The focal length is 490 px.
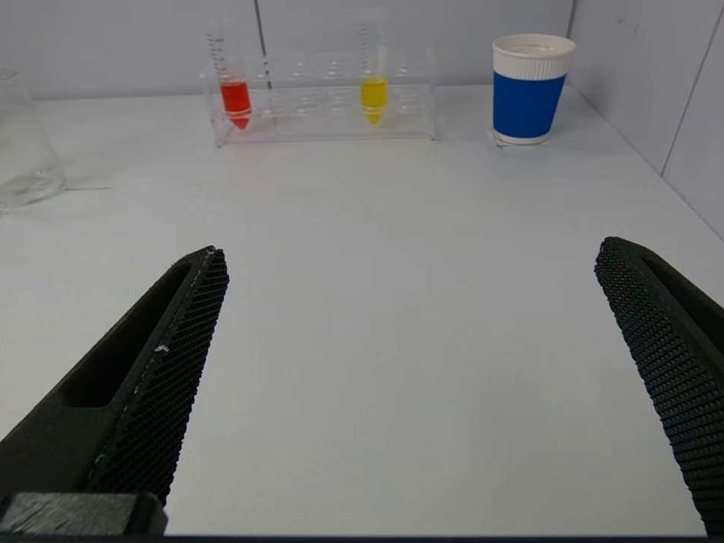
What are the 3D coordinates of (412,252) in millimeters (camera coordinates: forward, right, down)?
(365, 38, -14)

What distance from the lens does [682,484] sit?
0.704ft

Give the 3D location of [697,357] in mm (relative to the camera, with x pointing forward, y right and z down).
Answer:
(83, 58, 15)

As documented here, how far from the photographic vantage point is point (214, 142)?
1.775 feet

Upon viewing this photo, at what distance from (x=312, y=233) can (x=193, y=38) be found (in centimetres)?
41.1

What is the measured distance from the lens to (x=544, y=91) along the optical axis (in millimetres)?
462

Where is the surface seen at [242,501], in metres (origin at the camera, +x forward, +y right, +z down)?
(0.221, -0.054, 0.104)

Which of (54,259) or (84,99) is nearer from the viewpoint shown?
(54,259)

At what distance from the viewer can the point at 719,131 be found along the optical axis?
1.175ft

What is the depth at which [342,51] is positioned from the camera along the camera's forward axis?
2.133 ft

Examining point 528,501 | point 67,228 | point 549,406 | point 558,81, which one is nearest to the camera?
point 528,501

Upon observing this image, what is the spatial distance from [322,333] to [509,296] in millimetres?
125

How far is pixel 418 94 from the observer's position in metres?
0.636

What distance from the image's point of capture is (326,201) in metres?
0.429

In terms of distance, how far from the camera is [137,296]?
0.341 metres

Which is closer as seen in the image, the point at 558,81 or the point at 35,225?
the point at 35,225

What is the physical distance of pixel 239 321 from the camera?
31.6cm

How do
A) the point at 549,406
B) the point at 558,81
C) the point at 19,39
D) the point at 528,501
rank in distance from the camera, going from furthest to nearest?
1. the point at 19,39
2. the point at 558,81
3. the point at 549,406
4. the point at 528,501

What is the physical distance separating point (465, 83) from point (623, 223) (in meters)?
0.369

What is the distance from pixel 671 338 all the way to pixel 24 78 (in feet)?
2.729

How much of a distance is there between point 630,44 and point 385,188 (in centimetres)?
29.2

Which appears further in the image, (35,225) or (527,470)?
(35,225)

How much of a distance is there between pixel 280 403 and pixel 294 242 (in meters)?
0.152
